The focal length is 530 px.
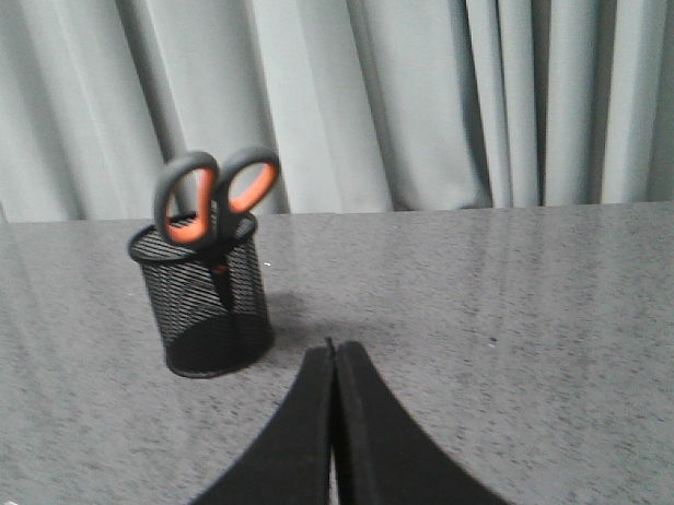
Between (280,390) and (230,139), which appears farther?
(230,139)

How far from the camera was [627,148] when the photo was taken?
564 millimetres

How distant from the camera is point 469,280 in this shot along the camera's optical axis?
0.46 m

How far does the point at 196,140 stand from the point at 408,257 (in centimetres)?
31.1

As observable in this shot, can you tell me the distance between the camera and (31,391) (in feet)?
1.29

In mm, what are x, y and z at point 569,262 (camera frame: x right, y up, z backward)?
(200, -9, -465)

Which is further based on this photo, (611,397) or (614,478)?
(611,397)

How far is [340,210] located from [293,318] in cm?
24.2

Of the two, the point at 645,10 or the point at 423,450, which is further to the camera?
the point at 645,10

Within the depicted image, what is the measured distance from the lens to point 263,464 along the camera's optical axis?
0.07m

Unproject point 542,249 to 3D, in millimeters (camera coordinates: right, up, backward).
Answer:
(189, 3, -495)

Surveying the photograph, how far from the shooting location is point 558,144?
1.949 ft

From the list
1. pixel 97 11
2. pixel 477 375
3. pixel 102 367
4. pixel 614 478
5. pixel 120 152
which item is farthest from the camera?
pixel 120 152

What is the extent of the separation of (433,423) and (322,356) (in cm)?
23.0

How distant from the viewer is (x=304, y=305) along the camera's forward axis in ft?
1.50

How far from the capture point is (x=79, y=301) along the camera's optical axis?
1.698ft

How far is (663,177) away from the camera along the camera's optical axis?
1.894ft

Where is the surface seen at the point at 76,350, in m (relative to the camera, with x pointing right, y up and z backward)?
(-0.210, -0.079, -0.437)

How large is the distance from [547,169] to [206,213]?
0.44 meters

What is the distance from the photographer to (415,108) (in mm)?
618

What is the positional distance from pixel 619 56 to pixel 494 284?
0.915ft

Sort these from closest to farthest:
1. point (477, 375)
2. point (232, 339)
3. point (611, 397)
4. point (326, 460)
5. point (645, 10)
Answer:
1. point (326, 460)
2. point (611, 397)
3. point (477, 375)
4. point (232, 339)
5. point (645, 10)

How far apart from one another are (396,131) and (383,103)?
0.121ft
